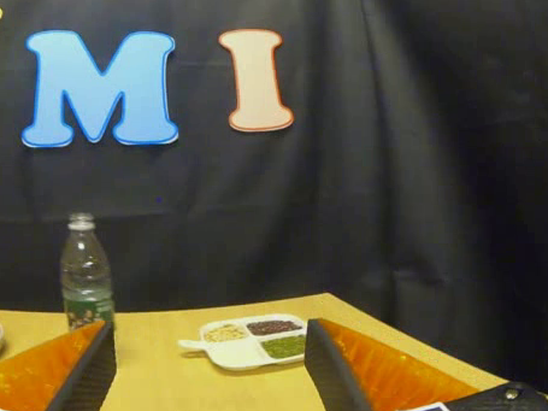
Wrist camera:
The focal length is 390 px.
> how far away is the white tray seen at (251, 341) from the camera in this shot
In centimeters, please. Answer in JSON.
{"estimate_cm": 47.0}
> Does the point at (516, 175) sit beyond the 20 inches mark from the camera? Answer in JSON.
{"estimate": true}
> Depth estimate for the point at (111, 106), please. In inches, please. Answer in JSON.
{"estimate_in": 31.0}
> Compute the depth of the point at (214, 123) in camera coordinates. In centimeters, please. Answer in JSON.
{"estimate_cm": 88.2}
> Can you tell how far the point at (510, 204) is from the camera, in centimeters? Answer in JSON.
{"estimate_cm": 68.6}
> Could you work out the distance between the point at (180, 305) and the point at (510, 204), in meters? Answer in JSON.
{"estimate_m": 0.745}
